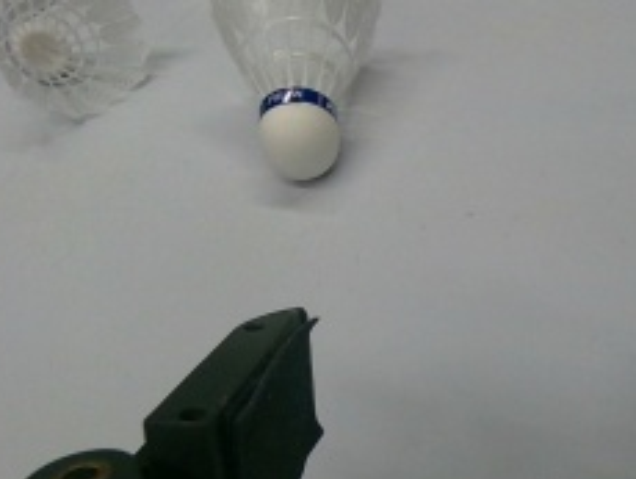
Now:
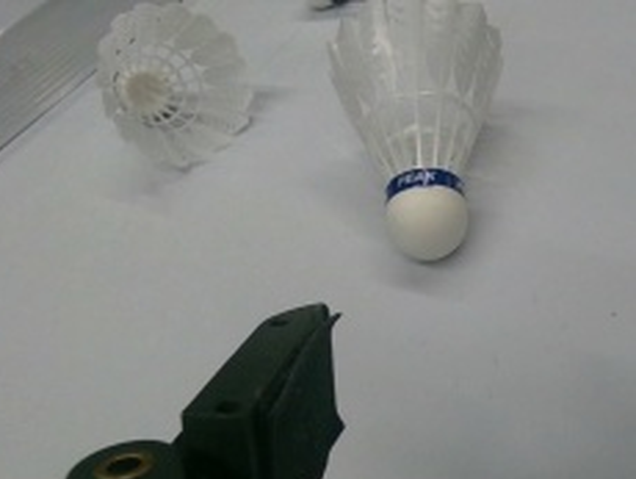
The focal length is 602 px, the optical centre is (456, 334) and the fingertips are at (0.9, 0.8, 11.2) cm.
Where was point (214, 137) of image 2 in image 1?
[110, 92]
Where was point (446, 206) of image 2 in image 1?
[316, 123]
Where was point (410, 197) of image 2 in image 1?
[279, 114]
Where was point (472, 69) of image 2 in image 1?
[343, 2]
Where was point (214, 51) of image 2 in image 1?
[109, 8]
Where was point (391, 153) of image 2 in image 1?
[263, 76]
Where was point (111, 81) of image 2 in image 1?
[1, 35]
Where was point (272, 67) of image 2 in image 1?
[176, 31]
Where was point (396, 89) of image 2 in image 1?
[267, 16]
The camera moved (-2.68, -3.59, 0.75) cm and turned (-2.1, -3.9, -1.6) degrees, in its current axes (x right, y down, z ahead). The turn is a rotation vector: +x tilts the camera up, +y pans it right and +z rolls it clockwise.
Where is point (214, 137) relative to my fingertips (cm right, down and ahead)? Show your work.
In image 1: (110, 92)
Lens distortion: small
Corrected for the turn = (110, 92) rotated by (2.1, 3.9, 1.6) degrees = (165, 66)
Shift in y = 66 − 137 = -71 px
Pixels from centre = 66 − 334 = -268 px
Depth = (focal length × move down − pixels from centre × move ahead) / shift = (602 × (-3.59) − (-268) × 0.75) / (-71) = (-2161.18 − (-201)) / (-71) = -1960.18 / (-71) = 27.6 cm
Right of the camera = (x − centre x) × depth / focal length = (214 − 456) × 27.6 / 602 = -11.1 cm
Down from the camera = (y − centre y) × depth / focal length = (137 − 334) × 27.6 / 602 = -9.0 cm
From the fingertips = (right, down, depth) − fingertips = (-11.1, -9.0, 27.6) − (0.9, 0.8, 11.2) = (-12.0, -9.8, 16.4) cm
Between the fingers? no
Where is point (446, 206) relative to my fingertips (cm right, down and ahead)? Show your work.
In image 1: (316, 123)
Lens distortion: small
Corrected for the turn = (316, 123) rotated by (2.1, 3.9, 1.6) degrees = (363, 98)
Shift in y = 98 − 206 = -108 px
Pixels from centre = 98 − 334 = -236 px
Depth = (focal length × move down − pixels from centre × move ahead) / shift = (602 × (-3.59) − (-236) × 0.75) / (-108) = (-2161.18 − (-177)) / (-108) = -1984.18 / (-108) = 18.4 cm
Right of the camera = (x − centre x) × depth / focal length = (446 − 456) × 18.4 / 602 = -0.3 cm
Down from the camera = (y − centre y) × depth / focal length = (206 − 334) × 18.4 / 602 = -3.9 cm
From the fingertips = (right, down, depth) − fingertips = (-0.3, -3.9, 18.4) − (0.9, 0.8, 11.2) = (-1.2, -4.7, 7.2) cm
Between the fingers? no
